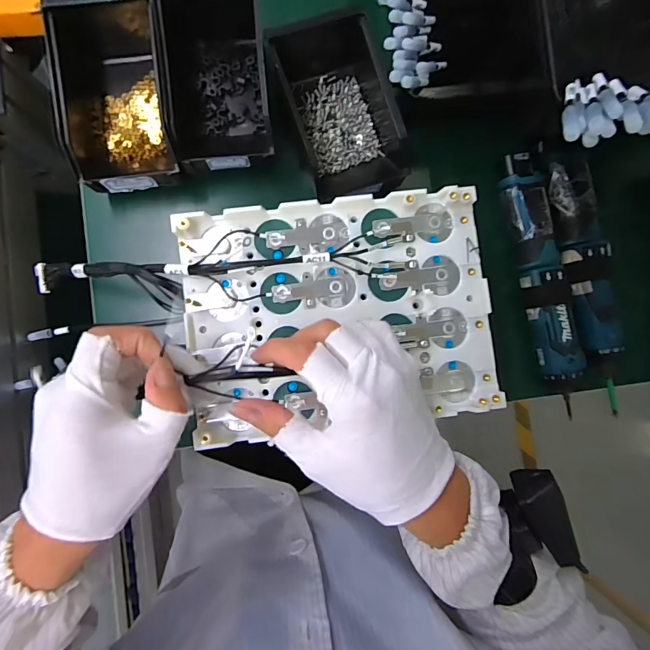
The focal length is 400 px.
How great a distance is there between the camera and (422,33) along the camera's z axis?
1.316ft

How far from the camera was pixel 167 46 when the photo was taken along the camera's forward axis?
391 mm

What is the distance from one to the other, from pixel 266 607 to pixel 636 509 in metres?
1.87

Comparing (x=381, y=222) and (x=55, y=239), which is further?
(x=55, y=239)

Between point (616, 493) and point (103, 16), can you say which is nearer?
point (103, 16)

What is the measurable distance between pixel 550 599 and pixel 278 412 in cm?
24.9

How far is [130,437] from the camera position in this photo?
218 mm

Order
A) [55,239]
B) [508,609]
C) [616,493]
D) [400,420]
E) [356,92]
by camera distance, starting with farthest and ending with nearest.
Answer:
[616,493] → [55,239] → [356,92] → [508,609] → [400,420]

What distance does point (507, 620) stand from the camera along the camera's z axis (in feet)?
0.93

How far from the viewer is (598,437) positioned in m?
1.65

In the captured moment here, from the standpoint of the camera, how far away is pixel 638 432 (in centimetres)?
154.0

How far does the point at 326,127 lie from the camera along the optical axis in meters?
0.46

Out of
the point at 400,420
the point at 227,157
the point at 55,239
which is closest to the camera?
the point at 400,420

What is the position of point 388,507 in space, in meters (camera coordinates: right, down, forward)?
(0.038, 0.110, 0.239)

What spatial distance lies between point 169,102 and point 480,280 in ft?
1.11

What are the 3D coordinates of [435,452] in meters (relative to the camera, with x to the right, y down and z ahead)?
(0.070, 0.081, 0.251)

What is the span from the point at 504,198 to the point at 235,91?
330mm

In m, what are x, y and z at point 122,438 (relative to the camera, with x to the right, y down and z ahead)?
(-0.110, 0.062, 0.216)

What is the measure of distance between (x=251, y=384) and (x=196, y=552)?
40.2cm

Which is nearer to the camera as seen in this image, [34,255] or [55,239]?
[34,255]

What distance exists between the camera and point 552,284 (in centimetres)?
42.9

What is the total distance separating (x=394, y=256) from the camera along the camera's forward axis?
0.31 m

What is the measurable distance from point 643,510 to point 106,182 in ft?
6.84
